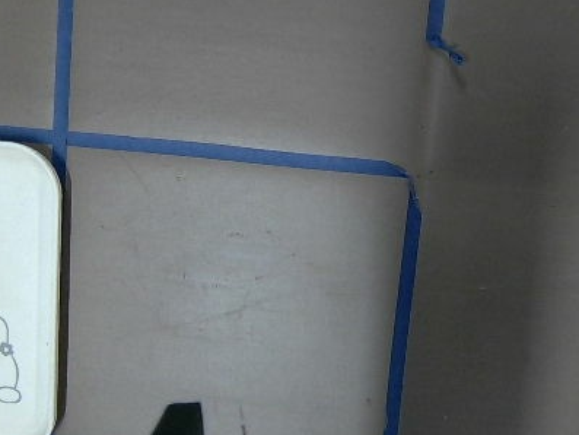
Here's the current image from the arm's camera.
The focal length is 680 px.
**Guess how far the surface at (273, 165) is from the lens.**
453 millimeters.

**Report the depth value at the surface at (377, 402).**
474 millimeters.

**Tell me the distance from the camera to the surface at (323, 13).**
430 millimeters.

